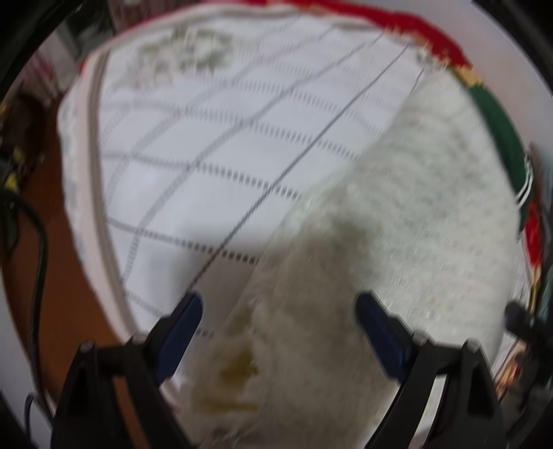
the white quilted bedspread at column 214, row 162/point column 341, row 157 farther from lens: point column 341, row 157
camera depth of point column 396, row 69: 250 millimeters
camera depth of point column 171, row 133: 159 millimeters
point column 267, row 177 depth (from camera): 170 millimeters
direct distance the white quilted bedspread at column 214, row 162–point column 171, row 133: 55 millimeters
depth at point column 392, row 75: 241 millimeters
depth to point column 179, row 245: 149 millimeters
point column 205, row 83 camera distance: 170 millimeters
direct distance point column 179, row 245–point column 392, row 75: 390 millimeters
